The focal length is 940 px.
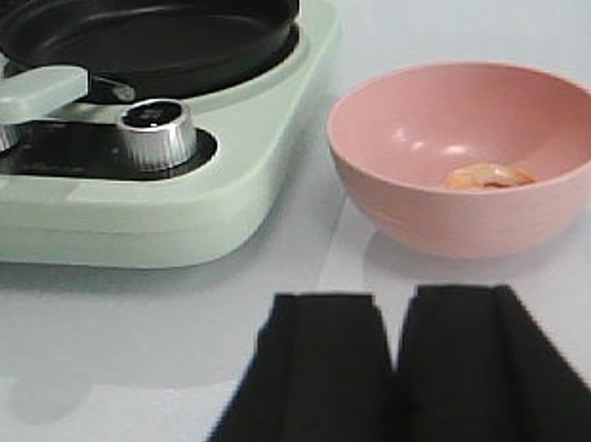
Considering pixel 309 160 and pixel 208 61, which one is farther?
pixel 309 160

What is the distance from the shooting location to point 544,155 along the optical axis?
463mm

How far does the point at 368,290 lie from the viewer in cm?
42.1

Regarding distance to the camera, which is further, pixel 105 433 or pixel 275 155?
pixel 275 155

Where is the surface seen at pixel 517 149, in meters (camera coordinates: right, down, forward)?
(0.113, -0.036, 0.472)

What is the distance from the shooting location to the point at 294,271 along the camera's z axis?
0.44 meters

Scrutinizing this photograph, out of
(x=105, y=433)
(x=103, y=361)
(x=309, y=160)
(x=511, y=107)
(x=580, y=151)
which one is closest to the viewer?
(x=105, y=433)

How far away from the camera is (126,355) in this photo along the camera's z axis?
0.40 metres

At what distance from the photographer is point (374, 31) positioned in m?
0.68

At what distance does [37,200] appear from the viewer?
0.40m

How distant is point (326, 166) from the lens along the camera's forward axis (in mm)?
514

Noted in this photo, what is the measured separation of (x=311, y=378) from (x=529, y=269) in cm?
34.2

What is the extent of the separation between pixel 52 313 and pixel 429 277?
0.17 meters

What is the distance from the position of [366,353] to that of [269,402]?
0.043 ft

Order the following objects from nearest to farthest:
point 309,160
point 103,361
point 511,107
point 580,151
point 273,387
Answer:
point 273,387 → point 103,361 → point 580,151 → point 511,107 → point 309,160

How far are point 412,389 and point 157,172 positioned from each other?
31.8 cm

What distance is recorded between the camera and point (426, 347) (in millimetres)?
103

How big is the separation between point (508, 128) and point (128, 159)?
192 millimetres

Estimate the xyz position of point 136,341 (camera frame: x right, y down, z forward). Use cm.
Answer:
(-6.6, 4.9, 40.7)

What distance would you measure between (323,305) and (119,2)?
1.651 feet

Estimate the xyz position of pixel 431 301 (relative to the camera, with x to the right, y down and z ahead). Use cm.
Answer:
(1.6, 1.0, 11.2)

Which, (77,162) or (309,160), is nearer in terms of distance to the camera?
(77,162)

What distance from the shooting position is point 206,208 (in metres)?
0.39
